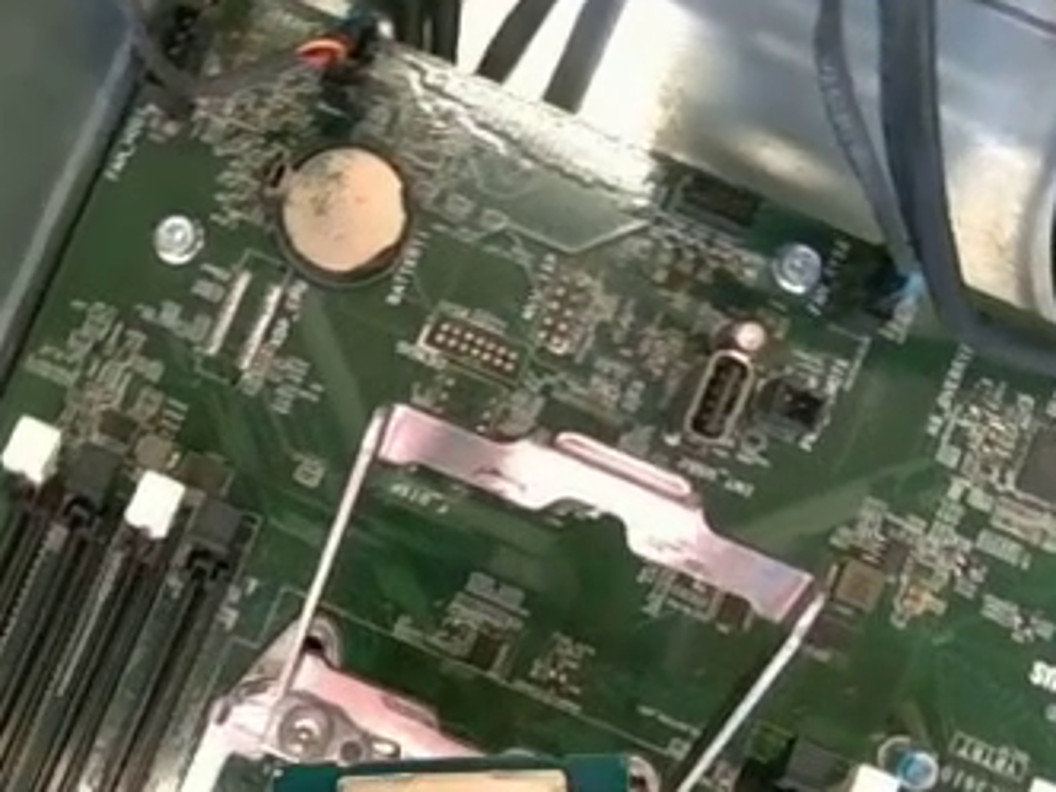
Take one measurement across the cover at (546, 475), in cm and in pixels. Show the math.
True span ≈ 7.2 cm
Edge pixels: (395, 414), (811, 583)
Span in pixels = √((811 − 395)² + (583 − 414)²) = 449 px
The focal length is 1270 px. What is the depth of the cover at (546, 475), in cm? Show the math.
Distance = focal length × true span ÷ span in pixels = 1270 × 7.2 ÷ 449 = 20.4 cm
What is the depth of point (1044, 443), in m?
0.204
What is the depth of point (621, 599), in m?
0.204
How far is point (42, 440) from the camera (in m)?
0.188
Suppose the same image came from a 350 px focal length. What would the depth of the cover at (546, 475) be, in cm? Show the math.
Distance = focal length × true span ÷ span in pixels = 350 × 7.2 ÷ 449 = 5.6 cm
